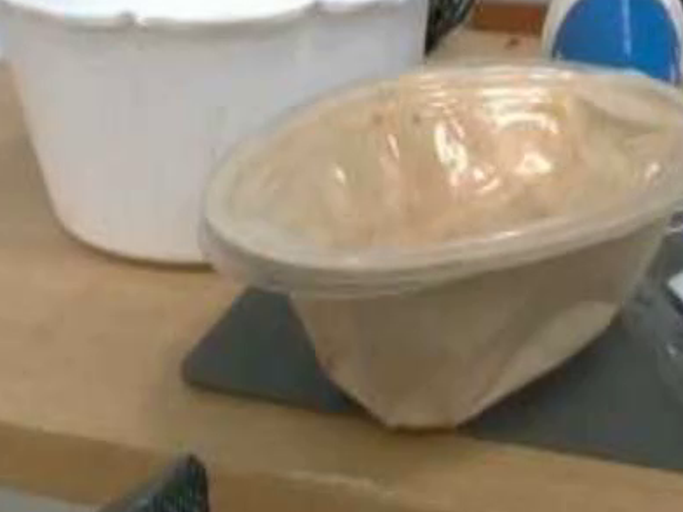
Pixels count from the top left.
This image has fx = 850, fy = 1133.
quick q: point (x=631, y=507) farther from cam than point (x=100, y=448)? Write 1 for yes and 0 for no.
0
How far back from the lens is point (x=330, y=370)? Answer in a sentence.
Point (x=330, y=370) is at a depth of 29.6 cm.
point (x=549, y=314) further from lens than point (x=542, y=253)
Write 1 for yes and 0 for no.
1
